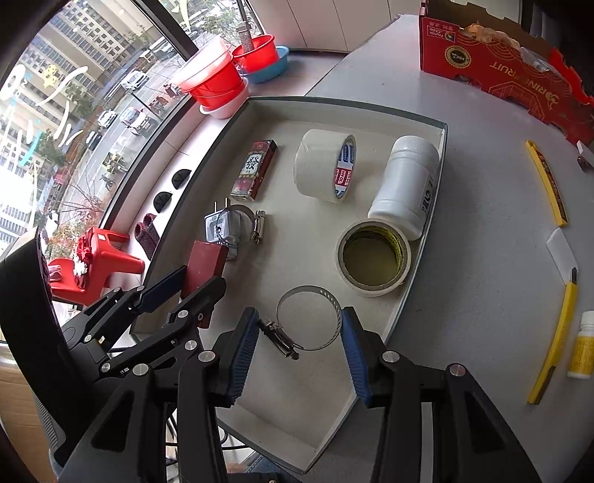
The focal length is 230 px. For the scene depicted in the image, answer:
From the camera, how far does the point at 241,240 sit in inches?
7.46

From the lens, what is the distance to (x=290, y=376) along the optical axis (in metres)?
0.16

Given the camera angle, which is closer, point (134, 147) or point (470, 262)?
point (470, 262)

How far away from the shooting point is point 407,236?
0.13 m

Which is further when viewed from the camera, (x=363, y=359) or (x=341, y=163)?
(x=341, y=163)

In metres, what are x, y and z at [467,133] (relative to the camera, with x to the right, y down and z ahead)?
(0.170, -0.123, 0.162)

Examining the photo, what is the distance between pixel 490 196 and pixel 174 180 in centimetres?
92.4

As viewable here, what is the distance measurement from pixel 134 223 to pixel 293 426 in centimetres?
148.8

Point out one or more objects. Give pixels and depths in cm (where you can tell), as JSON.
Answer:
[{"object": "yellow utility knife", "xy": [558, 336]}, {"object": "metal hose clamp", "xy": [308, 319], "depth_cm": 16.2}, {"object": "small yellow-labelled bottle", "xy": [584, 345]}, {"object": "yellow strip", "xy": [548, 186]}, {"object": "table", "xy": [482, 223], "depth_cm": 14.3}]

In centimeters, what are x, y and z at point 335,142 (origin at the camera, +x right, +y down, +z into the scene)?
(2.3, -7.1, 13.3)

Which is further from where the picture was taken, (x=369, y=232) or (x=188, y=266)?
(x=188, y=266)

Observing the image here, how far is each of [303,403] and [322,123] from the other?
0.25 m

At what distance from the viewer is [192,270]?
172mm

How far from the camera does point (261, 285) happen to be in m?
0.18

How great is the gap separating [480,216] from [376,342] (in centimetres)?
14.7

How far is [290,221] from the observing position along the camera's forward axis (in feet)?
0.61

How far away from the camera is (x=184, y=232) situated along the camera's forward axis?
210mm

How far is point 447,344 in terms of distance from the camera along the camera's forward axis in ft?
0.43
